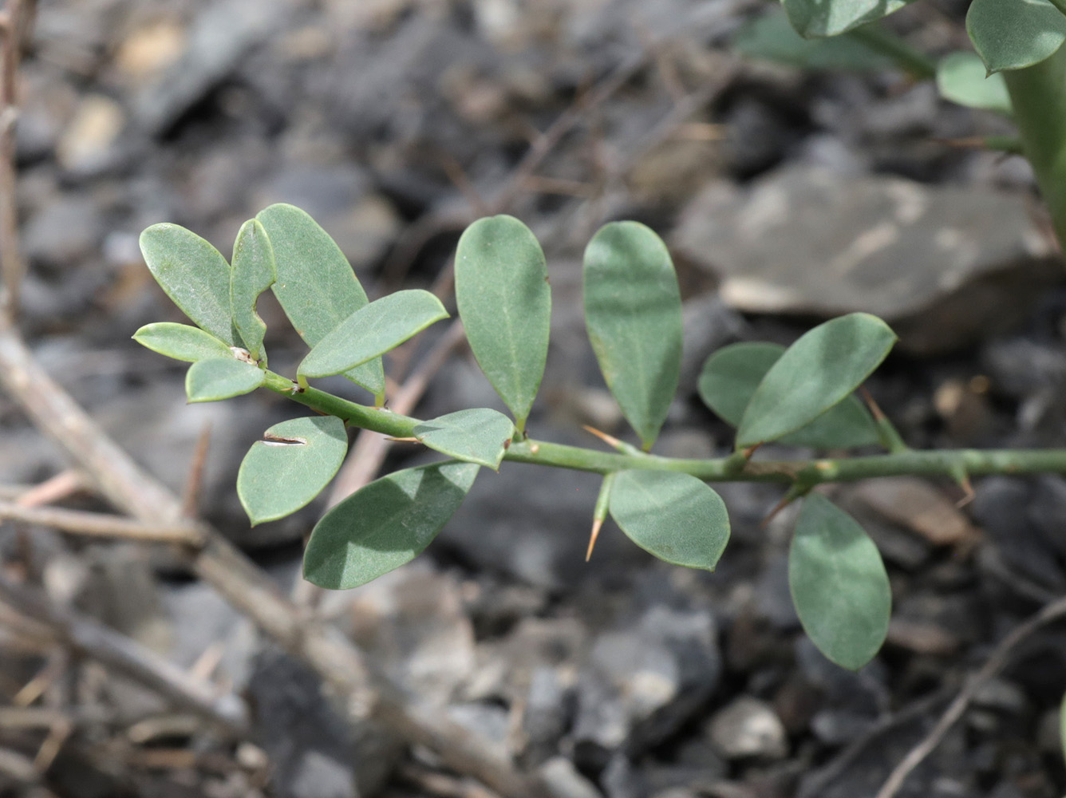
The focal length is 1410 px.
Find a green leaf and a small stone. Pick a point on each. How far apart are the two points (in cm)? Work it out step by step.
Green leaf: at (635, 321), depth ≈ 15.5 cm
Small stone: at (91, 134), depth ≈ 37.0 cm
Gap in the image plane ≈ 14.1 cm
Depth gap = 37.0 − 15.5 = 21.5 cm
Straight-line distance = √(gap in the image plane² + depth gap²) = √(14.1² + 21.5²) = 25.7 cm
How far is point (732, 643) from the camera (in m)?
0.211
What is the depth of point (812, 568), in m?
0.152
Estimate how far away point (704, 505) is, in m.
0.138
